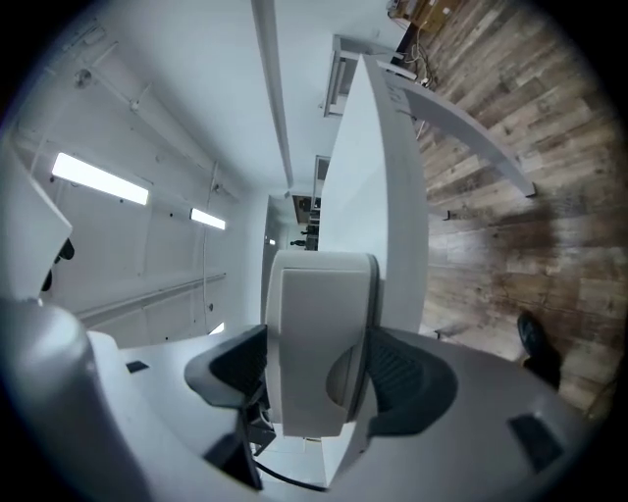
[request] Please determine how far apart pixel (295, 169) and pixel (292, 197) are. Use feet. Say it as you would aloud.
[reply] five feet
[request] Find the real distance, not the image one, between pixel (225, 194) and pixel (451, 256). Use feet. Say it as you would aloud.
[reply] fifteen feet
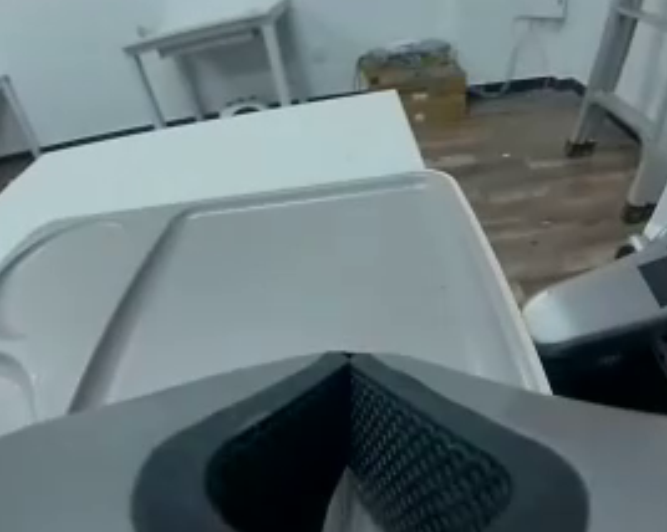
[request] Please determine how far apart pixel (118, 88) and pixel (205, 182) are. Use feet. Say it as you would aloud.
[reply] eight feet
[request] Find the real distance, not the image one, between pixel (337, 324) and pixel (573, 75). Use feet. Say it as you would aloud.
[reply] eight feet
